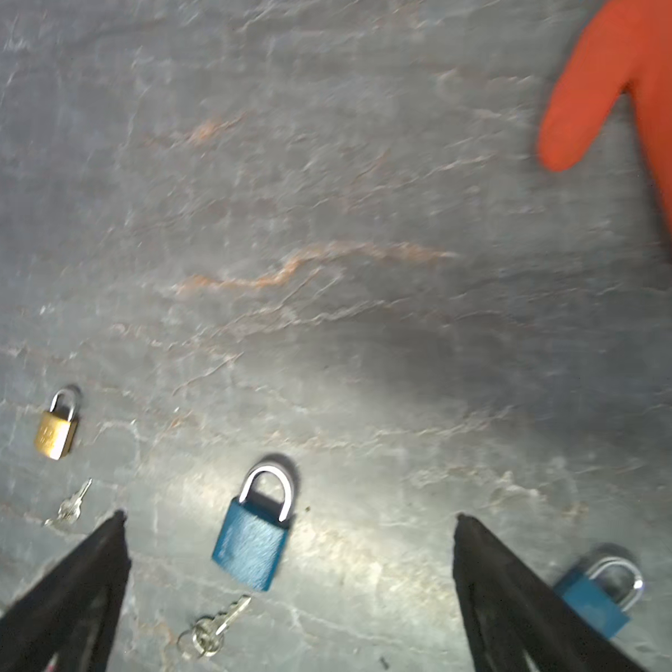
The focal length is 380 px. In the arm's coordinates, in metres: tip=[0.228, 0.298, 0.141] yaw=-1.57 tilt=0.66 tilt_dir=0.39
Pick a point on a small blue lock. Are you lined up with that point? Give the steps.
Small blue lock: at (599, 602)
Where the gripper would land, going straight down: (348, 447)
Gap right in the picture ≈ 0.114 m
Gap up in the picture ≈ -0.059 m
Picture right, in the arm's axes = (cos(yaw), sin(yaw)) = (cos(-1.57), sin(-1.57)) = (0.001, -1.000)
Picture up, in the arm's axes = (-sin(yaw), cos(yaw)) = (1.000, 0.001)
Move = gap right · picture right + gap up · picture up = 0.114 · (0.001, -1.000) + (-0.059) · (1.000, 0.001) = (-0.059, -0.114) m
New position = tip + move = (0.228, 0.298) + (-0.059, -0.114) = (0.169, 0.184) m
Length of the move = √((-0.059)² + (-0.114)²) = 0.128 m
Lined up (within 0.02 m)? 0.128 ≥ 0.02, so no
